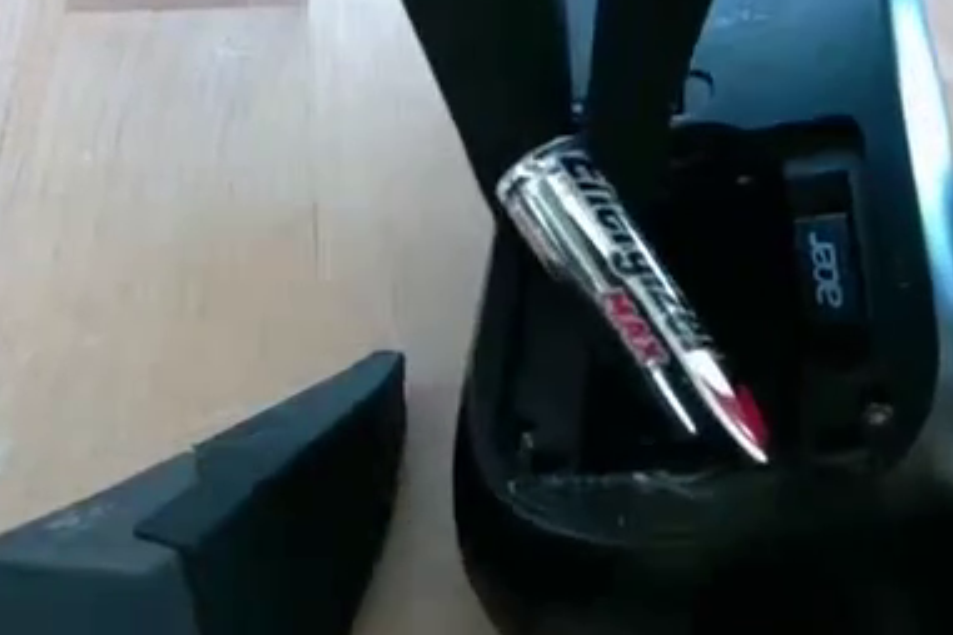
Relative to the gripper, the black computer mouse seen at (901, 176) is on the right.
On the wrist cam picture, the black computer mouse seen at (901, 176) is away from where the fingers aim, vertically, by 3.5cm up.
